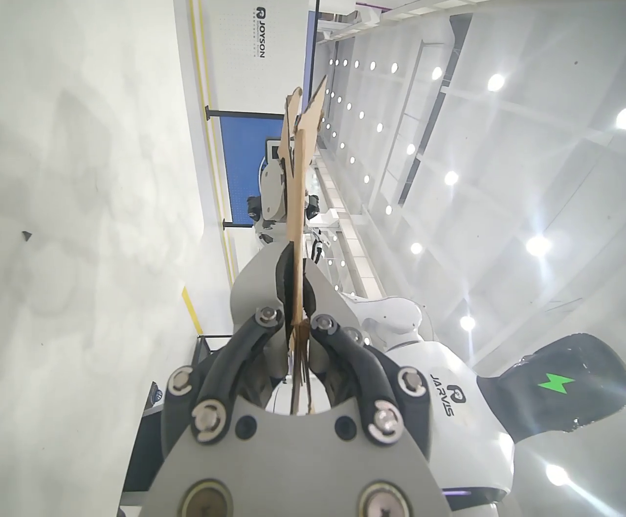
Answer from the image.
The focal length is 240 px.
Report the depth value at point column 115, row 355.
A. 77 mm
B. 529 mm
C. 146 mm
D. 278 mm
D. 278 mm
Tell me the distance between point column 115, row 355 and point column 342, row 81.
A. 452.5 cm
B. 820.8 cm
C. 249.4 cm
B. 820.8 cm
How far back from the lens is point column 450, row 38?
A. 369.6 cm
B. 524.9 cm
A. 369.6 cm
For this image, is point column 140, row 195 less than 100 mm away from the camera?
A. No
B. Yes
A. No
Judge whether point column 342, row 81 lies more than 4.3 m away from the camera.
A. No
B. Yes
B. Yes
